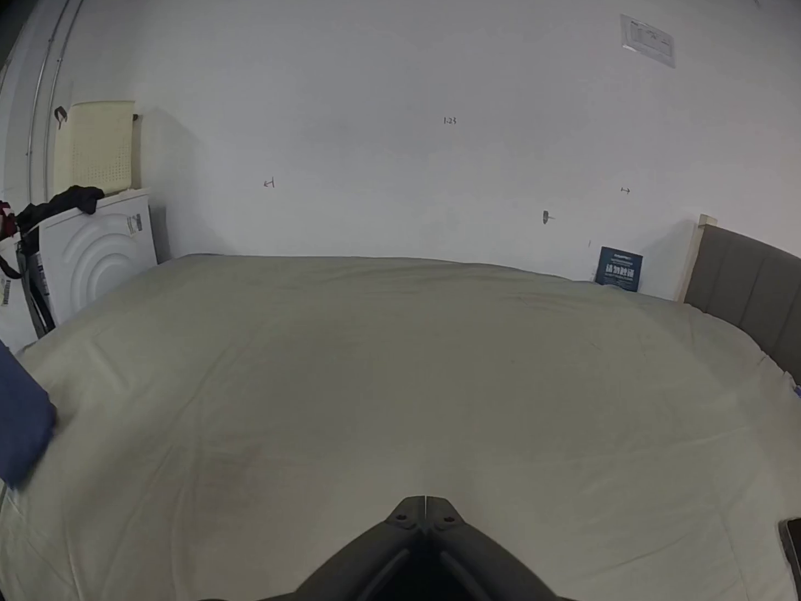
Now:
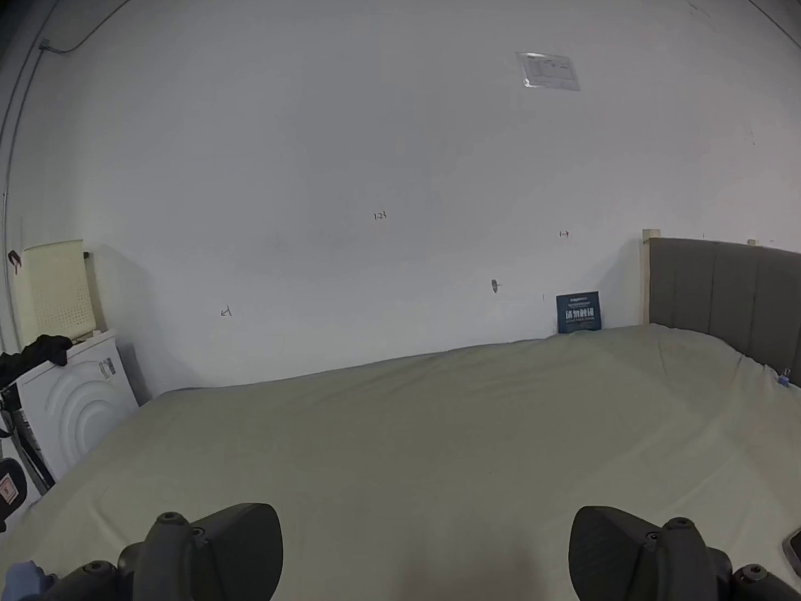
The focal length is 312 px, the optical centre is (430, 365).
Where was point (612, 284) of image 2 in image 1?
[658, 254]
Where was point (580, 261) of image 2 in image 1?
[633, 221]
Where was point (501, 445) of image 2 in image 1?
[526, 344]
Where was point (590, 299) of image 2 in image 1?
[633, 261]
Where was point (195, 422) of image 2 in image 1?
[213, 278]
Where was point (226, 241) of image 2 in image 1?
[286, 114]
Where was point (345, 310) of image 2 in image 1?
[391, 202]
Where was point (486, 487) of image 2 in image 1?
[507, 373]
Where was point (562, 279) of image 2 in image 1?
[612, 233]
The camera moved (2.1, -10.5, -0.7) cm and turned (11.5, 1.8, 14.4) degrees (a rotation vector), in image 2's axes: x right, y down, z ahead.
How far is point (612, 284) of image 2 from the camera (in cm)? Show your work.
Same point in image 1: (658, 254)
Lens distortion: too large to triangulate
Depth by eye: about 101.6 cm
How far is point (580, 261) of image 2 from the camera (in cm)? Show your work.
Same point in image 1: (633, 221)
Lens distortion: too large to triangulate
Depth by eye: about 98.9 cm
